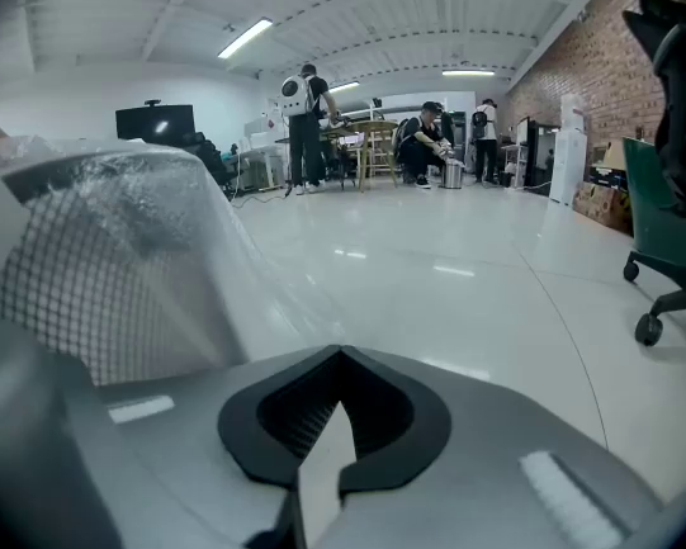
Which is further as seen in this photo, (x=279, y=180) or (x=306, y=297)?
(x=279, y=180)

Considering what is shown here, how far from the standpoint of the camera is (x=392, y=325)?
1.068 ft

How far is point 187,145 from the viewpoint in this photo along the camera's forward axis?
198.3 cm

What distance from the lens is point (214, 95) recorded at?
2321mm

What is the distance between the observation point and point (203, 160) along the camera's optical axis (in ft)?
7.323

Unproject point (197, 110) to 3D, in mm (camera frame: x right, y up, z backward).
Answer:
(-2659, 2864, -2196)

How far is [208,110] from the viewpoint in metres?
2.368

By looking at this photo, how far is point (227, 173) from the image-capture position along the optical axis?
2.591m

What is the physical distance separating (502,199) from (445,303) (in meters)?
1.733

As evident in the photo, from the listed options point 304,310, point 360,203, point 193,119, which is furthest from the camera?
point 193,119

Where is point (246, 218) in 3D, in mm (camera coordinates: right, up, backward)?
(-676, 381, -1218)

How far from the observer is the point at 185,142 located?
6.389ft

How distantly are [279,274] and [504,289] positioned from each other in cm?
56.1

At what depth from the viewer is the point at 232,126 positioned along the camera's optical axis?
2.894 m

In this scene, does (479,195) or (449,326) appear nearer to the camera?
(449,326)

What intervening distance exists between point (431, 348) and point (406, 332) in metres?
0.049

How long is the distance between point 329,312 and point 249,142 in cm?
353.7

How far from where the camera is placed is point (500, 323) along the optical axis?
0.286m

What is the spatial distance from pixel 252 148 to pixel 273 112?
200.5 centimetres

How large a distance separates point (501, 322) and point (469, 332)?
75 mm

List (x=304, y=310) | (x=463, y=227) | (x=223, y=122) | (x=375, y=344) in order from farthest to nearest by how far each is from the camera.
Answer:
1. (x=223, y=122)
2. (x=463, y=227)
3. (x=304, y=310)
4. (x=375, y=344)

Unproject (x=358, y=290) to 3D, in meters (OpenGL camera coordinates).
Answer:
(0.033, -0.037, -0.421)
